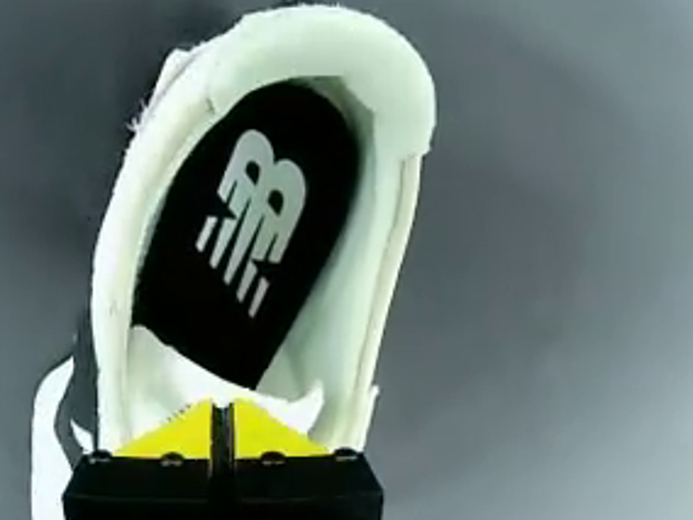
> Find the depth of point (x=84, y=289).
196 mm
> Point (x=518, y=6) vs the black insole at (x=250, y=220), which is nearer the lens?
the black insole at (x=250, y=220)
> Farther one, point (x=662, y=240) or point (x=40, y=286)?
point (x=662, y=240)
